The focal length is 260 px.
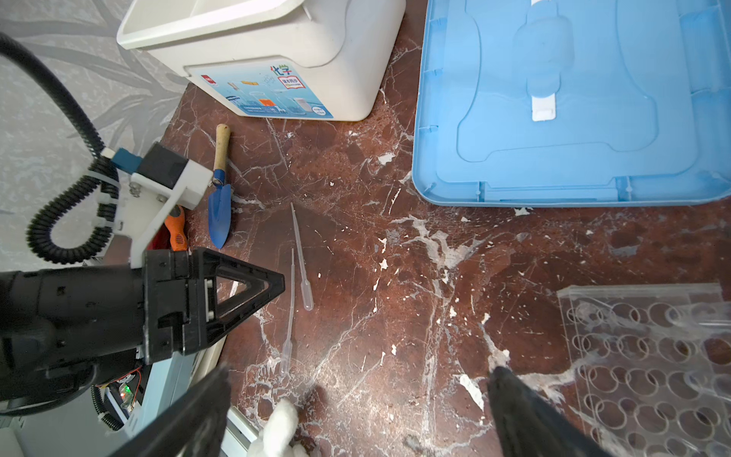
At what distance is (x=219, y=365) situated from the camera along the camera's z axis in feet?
1.126

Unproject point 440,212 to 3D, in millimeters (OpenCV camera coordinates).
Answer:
(91, -17, 276)

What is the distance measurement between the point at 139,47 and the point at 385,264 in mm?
382

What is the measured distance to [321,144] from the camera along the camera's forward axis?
37.3 centimetres

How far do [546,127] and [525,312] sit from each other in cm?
16.6

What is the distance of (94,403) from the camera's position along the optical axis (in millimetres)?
425

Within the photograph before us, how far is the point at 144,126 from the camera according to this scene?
1.960 ft

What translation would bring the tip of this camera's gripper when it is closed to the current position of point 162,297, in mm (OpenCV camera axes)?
(-120, -11, 67)

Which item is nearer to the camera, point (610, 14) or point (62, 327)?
point (62, 327)

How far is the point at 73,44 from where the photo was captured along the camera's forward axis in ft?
1.581

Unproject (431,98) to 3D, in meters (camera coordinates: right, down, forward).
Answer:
(0.091, -0.149, 0.309)

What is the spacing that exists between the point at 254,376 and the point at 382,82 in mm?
395

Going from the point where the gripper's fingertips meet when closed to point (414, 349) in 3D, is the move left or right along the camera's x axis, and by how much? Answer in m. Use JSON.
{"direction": "right", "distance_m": 0.058}

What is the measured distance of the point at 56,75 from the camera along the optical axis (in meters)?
0.476

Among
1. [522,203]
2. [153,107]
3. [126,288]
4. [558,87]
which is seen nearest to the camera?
[126,288]

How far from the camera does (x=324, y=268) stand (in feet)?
1.039

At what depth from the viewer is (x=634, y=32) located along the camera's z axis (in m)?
0.239

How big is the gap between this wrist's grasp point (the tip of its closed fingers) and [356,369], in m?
0.195

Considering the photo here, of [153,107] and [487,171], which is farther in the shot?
[153,107]

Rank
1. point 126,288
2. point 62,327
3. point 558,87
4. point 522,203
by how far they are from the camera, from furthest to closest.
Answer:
1. point 558,87
2. point 522,203
3. point 126,288
4. point 62,327

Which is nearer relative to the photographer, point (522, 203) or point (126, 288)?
point (126, 288)

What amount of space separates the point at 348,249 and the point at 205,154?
0.365 m

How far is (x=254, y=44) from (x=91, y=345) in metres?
0.263

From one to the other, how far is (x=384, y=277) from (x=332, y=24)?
23.2 centimetres

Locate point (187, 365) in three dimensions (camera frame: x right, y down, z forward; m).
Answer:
(-0.205, 0.154, 0.314)

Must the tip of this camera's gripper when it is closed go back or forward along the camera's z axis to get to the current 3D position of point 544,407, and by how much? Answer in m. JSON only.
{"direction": "back", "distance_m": 0.023}

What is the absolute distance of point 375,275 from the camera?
0.942ft
